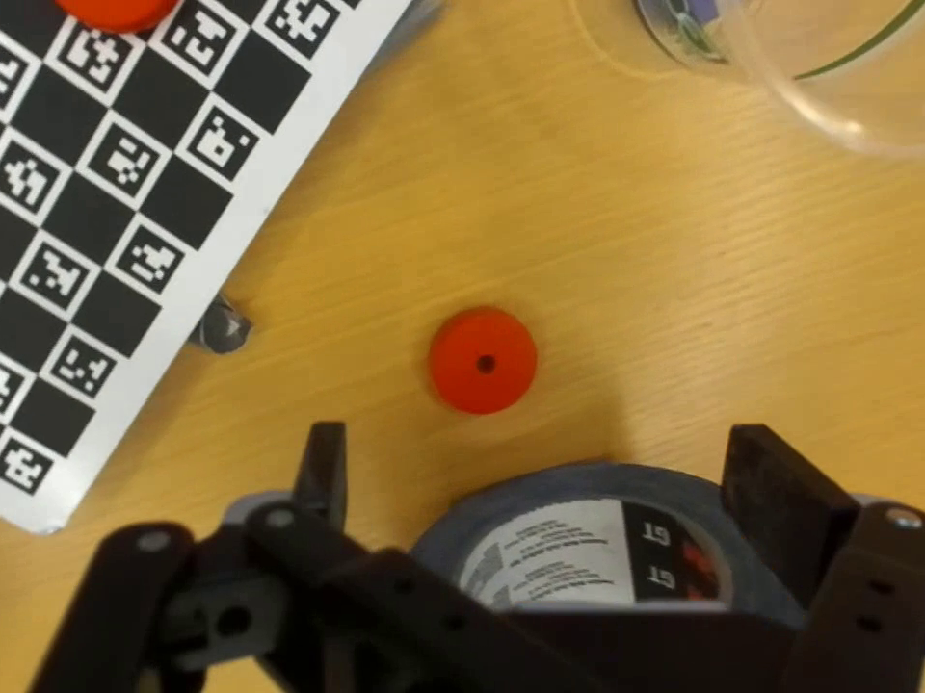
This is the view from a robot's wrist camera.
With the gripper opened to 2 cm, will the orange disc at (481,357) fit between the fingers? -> no
